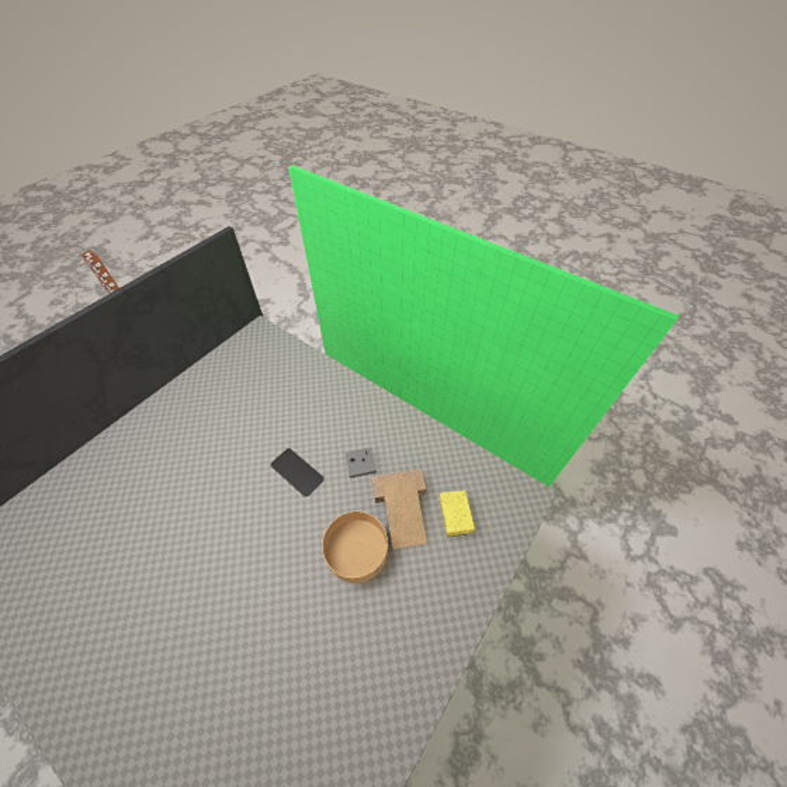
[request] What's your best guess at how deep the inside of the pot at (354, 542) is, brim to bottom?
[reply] about 5.5 centimeters
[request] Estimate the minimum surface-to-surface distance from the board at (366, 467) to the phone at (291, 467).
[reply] about 6.5 centimeters
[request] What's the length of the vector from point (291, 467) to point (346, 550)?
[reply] about 26.4 centimeters
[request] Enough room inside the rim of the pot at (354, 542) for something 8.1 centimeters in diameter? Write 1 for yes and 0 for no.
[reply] 1
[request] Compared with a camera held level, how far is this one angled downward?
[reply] about 53 degrees
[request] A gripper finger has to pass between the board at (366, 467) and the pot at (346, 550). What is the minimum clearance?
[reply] about 11.2 centimeters
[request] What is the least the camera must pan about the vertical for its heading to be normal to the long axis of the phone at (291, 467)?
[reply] about 40 degrees
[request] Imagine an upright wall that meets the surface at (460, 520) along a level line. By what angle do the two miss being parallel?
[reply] about 90 degrees
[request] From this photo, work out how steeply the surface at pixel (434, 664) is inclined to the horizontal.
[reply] about 0 degrees
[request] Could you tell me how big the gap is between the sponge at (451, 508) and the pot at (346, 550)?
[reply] about 14.3 centimeters
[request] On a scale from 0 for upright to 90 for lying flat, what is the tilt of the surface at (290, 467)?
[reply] about 90 degrees
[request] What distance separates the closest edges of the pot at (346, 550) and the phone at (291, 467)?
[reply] about 11.4 centimeters
